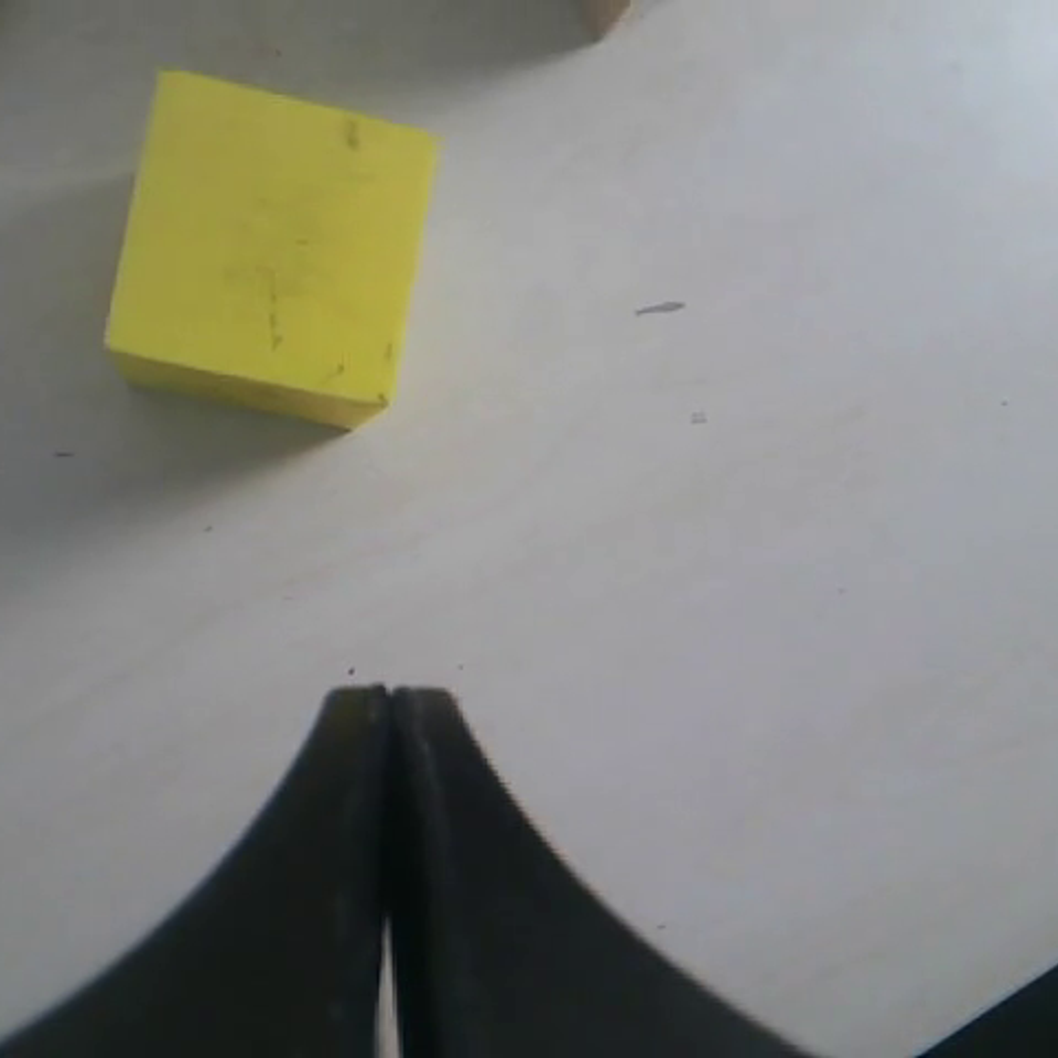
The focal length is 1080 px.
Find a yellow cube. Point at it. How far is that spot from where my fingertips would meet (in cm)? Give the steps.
Where the fingertips would meet: at (403, 768), depth ≈ 12.0 cm
Yellow cube: at (276, 214), depth ≈ 22.9 cm
Ahead = object depth - fingertip depth = 22.9 - 12.0 = 10.9 cm
Right of the fingertips ≈ -2.5 cm
Down from the fingertips ≈ -8.8 cm
Straight-line distance = sqrt(ahead^2 + right^2 + down^2) = sqrt(10.9^2 + (-2.5)^2 + (-8.8)^2) = 14.2 cm
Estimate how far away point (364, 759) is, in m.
0.10
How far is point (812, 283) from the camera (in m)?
0.31
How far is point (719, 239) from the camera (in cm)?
30.6
